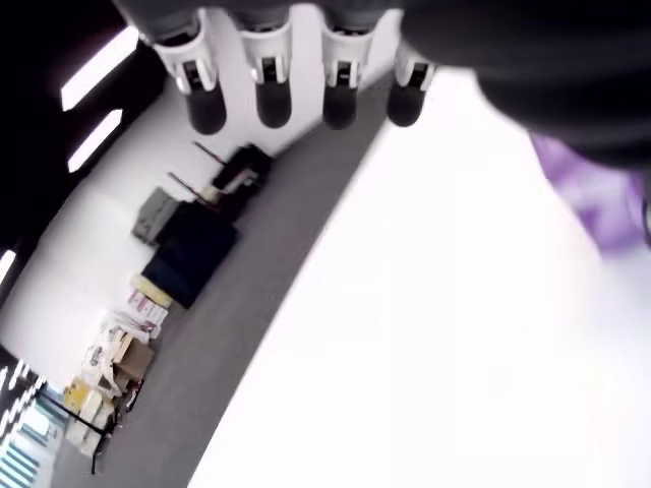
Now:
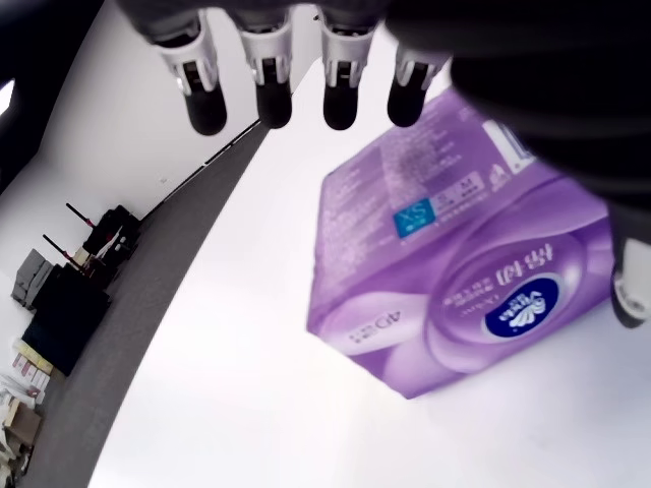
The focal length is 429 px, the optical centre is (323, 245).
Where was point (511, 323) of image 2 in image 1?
out of view
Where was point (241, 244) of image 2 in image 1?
[409, 161]
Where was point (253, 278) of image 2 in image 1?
[427, 188]
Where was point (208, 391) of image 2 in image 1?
[385, 287]
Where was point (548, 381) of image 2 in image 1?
out of view
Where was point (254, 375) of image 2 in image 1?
[436, 268]
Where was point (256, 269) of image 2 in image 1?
[429, 181]
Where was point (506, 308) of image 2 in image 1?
out of view
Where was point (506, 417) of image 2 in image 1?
out of view
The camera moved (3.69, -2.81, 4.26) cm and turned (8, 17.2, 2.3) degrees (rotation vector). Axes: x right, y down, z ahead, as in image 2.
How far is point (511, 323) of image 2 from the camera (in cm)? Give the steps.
Same point in image 1: out of view, so can't triangulate
Depth ≈ 13.7 cm
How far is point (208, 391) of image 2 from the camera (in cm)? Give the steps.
Same point in image 1: (385, 287)
Lens distortion: too large to triangulate
Depth ≈ 30.4 cm
